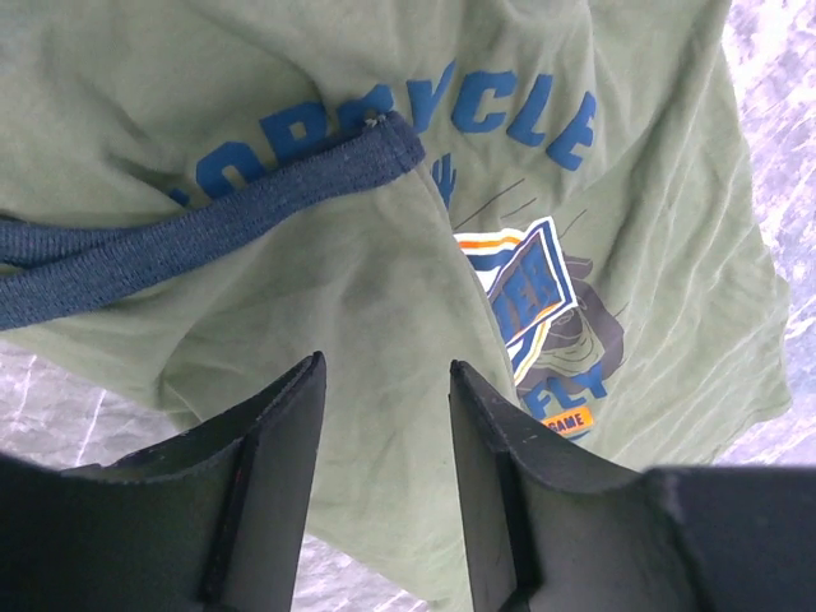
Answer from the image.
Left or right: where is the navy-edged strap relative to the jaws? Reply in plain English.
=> Left for the navy-edged strap.
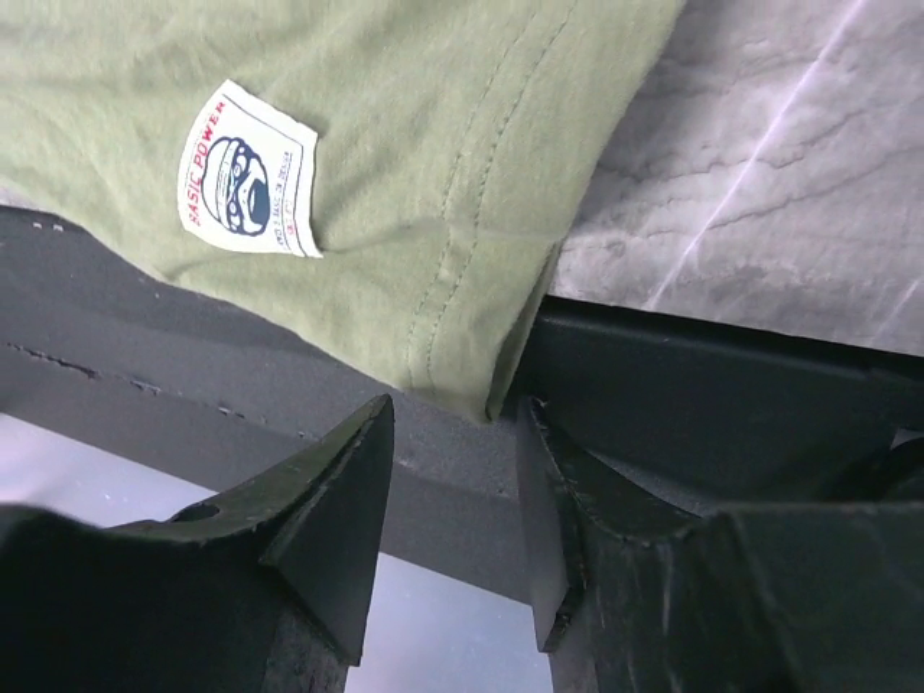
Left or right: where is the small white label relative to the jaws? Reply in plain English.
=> Left for the small white label.
